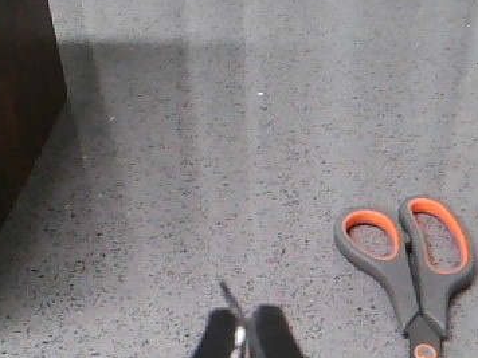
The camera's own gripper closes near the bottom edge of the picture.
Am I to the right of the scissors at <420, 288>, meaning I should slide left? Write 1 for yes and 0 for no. 0
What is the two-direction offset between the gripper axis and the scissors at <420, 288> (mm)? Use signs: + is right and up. [94, -110]
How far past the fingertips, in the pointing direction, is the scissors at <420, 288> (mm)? 209
